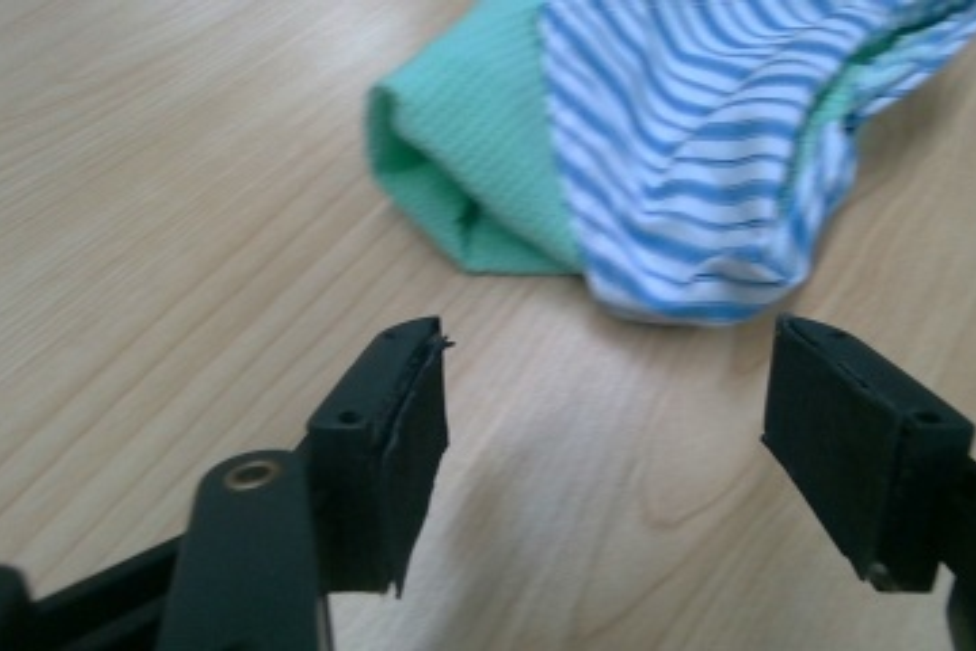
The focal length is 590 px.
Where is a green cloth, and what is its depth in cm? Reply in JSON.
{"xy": [459, 120], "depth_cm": 14.2}
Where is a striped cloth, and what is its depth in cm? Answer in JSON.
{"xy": [714, 93], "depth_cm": 17.2}
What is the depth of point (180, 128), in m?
0.186
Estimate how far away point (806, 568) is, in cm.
12.5
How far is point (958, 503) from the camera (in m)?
0.067
